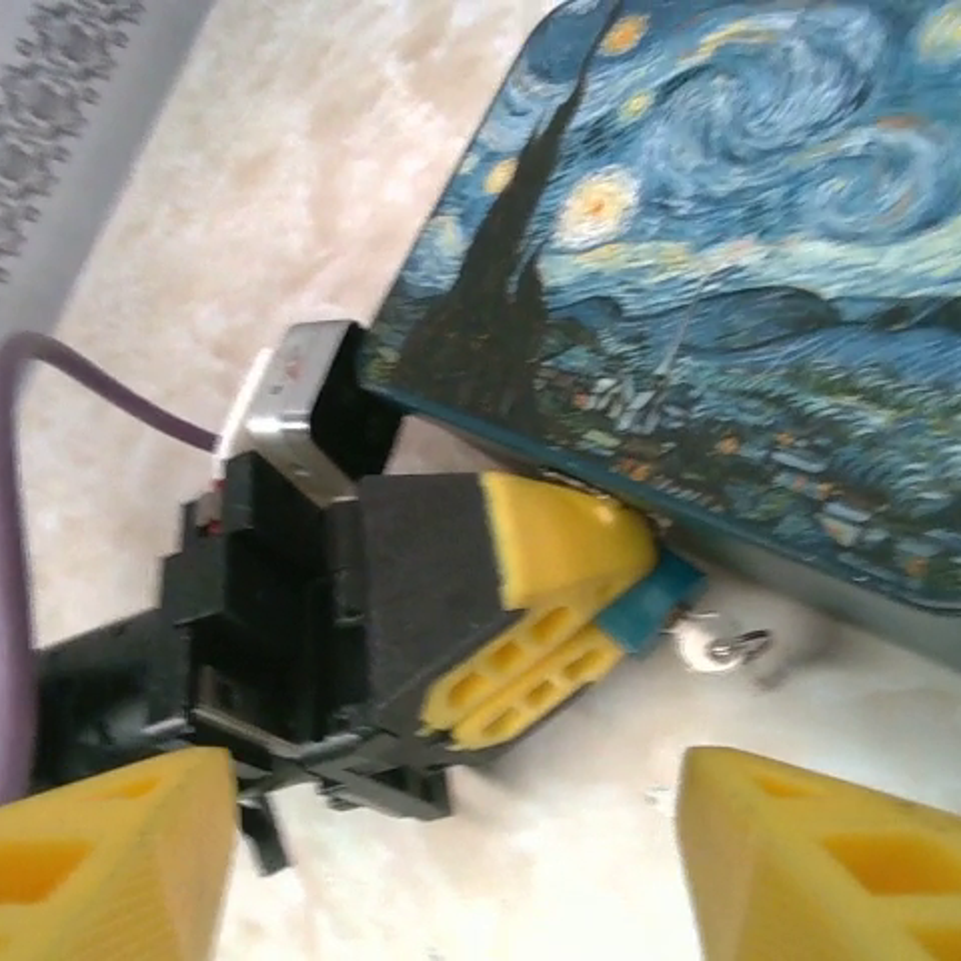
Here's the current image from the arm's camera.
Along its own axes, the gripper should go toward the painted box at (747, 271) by six centimetres right and four centimetres up.
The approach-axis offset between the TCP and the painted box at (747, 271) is nine centimetres.
